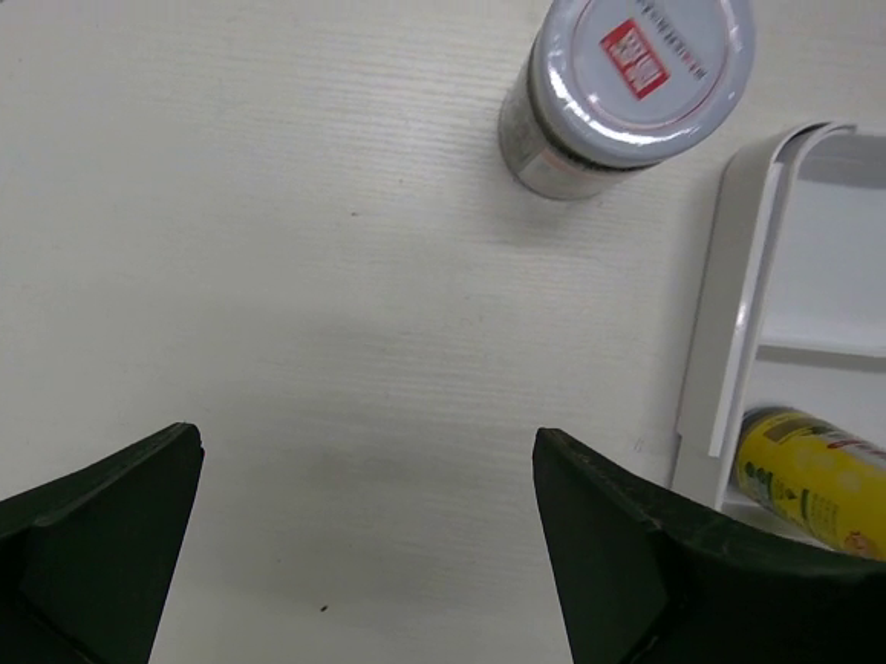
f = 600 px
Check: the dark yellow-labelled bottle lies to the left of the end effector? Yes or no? No.
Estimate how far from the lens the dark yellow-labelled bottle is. Roughly 213mm.
